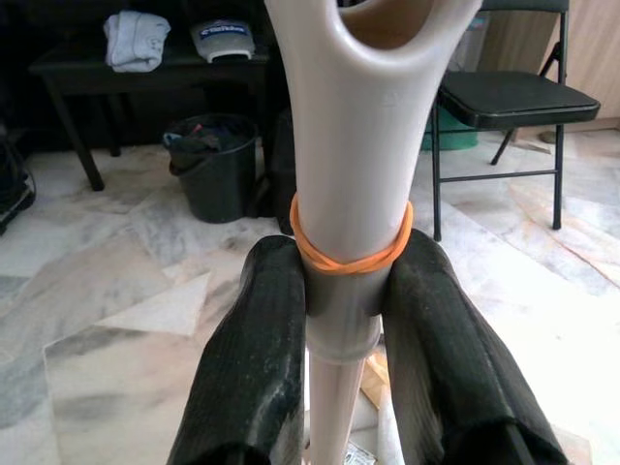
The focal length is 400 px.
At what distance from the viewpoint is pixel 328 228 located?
7.1cm

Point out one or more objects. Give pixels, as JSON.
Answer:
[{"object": "orange rubber band", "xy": [348, 266]}]

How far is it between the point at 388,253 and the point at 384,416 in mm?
795

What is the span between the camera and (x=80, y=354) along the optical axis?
92.2 cm

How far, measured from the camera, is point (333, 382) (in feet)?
0.388

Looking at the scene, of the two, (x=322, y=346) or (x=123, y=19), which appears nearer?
(x=322, y=346)

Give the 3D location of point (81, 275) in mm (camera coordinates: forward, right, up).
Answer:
(1112, -658, -132)

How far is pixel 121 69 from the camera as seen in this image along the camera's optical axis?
1162 millimetres

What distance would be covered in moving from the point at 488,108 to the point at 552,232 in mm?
517

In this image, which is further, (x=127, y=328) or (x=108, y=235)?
(x=108, y=235)

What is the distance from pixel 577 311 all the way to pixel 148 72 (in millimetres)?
1384

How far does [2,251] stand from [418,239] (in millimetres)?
1461

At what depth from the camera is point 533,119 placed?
1.035 metres

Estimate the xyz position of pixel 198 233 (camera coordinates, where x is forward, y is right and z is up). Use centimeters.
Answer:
(125.3, -36.8, -1.5)

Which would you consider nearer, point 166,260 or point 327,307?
point 327,307

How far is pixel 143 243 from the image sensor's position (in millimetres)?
1218

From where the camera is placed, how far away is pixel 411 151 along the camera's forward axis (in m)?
0.067

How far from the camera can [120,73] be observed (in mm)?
1177
